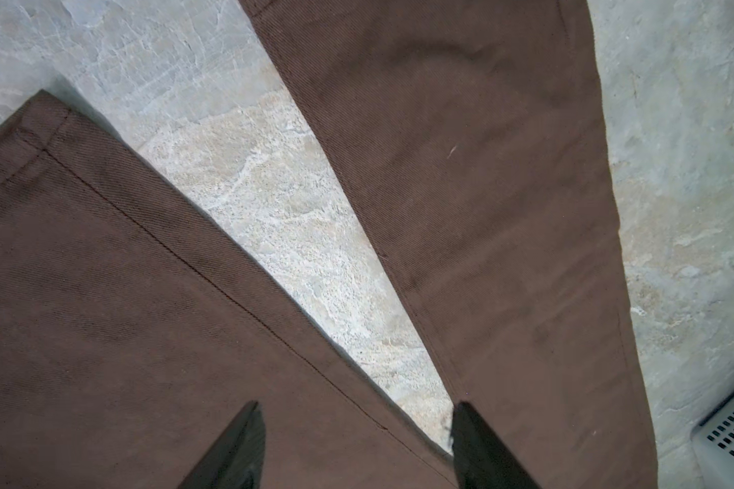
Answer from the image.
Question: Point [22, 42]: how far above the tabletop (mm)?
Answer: Its height is 0 mm.

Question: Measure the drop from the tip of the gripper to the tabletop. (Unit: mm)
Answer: The drop is 156 mm.

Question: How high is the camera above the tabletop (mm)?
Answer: It's 224 mm up.

